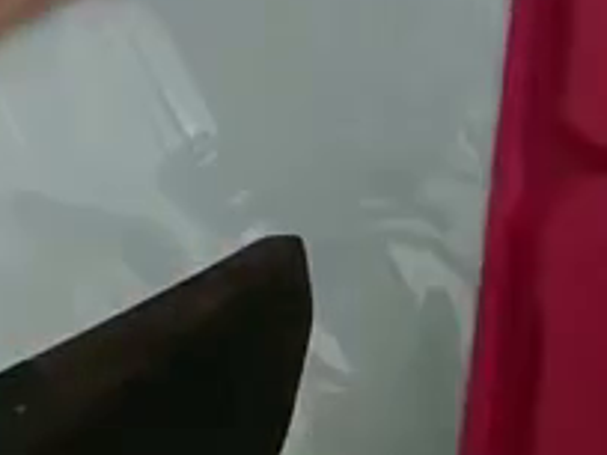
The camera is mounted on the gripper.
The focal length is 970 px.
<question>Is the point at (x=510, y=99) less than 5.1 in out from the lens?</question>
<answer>yep</answer>
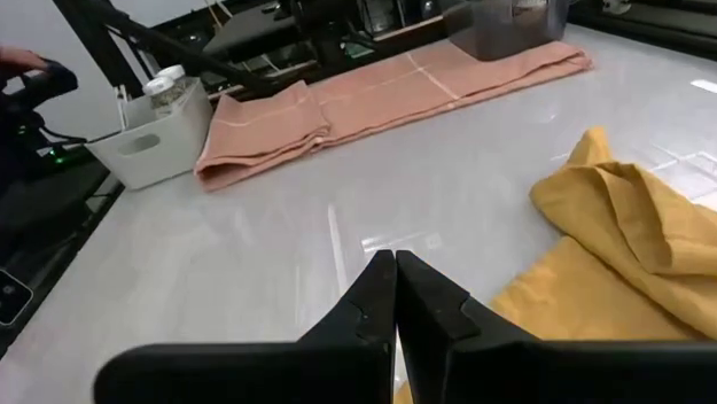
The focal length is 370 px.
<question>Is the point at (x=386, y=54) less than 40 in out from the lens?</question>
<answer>yep</answer>
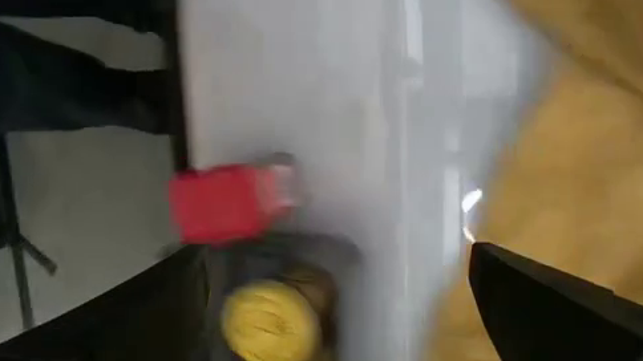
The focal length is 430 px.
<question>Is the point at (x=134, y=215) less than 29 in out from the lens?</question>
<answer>nope</answer>
